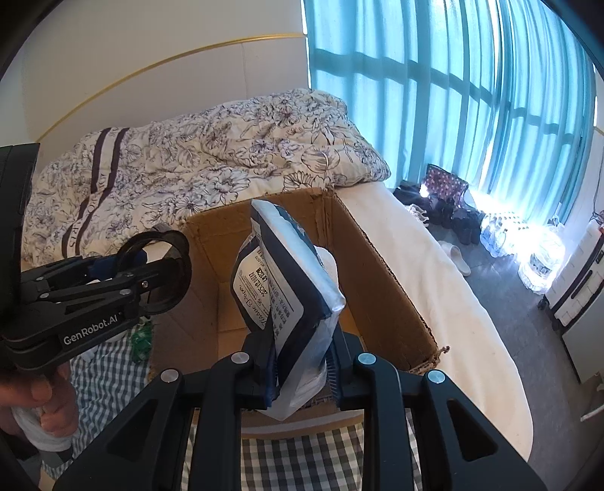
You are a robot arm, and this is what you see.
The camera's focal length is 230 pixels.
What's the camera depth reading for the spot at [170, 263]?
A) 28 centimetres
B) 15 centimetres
B)
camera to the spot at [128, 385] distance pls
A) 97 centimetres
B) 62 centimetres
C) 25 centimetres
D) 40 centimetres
C)
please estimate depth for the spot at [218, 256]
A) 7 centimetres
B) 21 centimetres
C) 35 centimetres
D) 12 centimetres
C)
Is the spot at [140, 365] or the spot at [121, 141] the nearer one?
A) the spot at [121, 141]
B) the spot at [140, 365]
B)
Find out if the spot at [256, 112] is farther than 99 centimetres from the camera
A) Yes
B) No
B)
